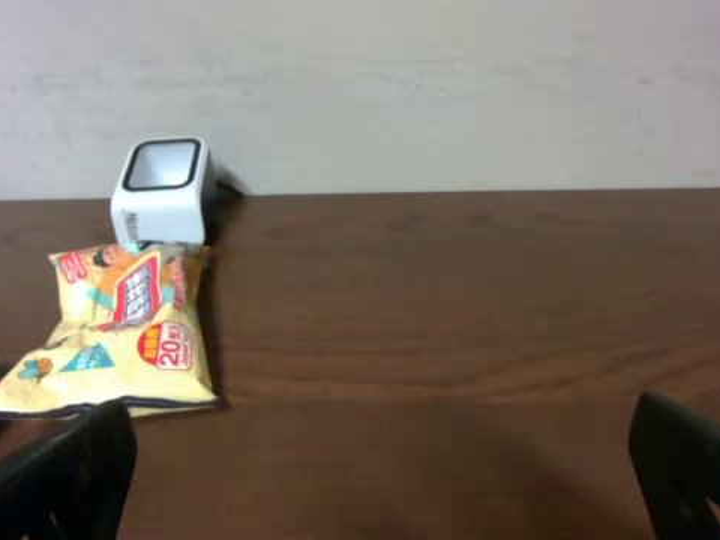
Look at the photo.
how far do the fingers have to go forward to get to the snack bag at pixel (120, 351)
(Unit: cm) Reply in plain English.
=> I'd say 18 cm.
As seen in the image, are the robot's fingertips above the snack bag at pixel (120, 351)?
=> No.
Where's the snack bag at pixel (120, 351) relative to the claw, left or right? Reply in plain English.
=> Left, judging by the image.
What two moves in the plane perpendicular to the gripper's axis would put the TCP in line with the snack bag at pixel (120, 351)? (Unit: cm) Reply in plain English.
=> It's 16 cm left and 10 cm down in the gripper's frame.
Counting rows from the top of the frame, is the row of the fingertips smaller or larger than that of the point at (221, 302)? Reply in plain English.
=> The row number is larger for the fingertips.
